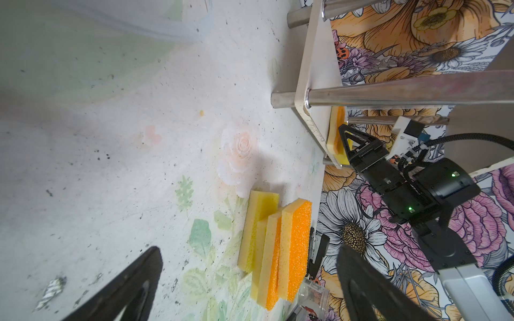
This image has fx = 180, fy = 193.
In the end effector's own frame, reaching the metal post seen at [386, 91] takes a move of 17.2 cm to the right, 5.2 cm up and 17.6 cm forward.
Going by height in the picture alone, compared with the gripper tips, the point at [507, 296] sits lower.
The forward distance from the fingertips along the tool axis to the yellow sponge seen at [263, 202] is 16.4 cm.
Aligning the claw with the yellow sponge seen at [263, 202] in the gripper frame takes 1.9 cm to the right and 10.5 cm down.
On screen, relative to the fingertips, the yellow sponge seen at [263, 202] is higher.
